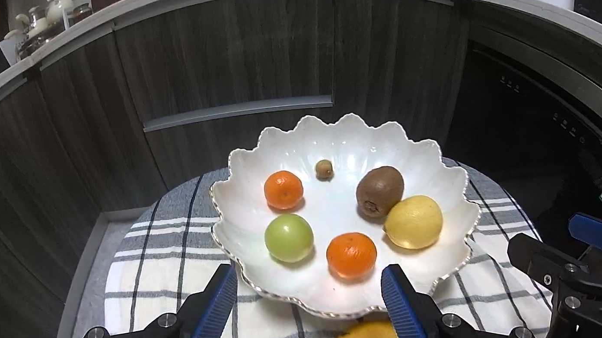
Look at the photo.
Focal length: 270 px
If the arm was aimed at the green fruit at pixel 288,238 but stopped at the lemon, on which side of its target did it miss, right or left?
Answer:
Right.
Suppose a pointer is wrongly resting on the kiwi instead of the green fruit at pixel 288,238. To fix it, should it slide left or right in the picture?
Answer:
Left.
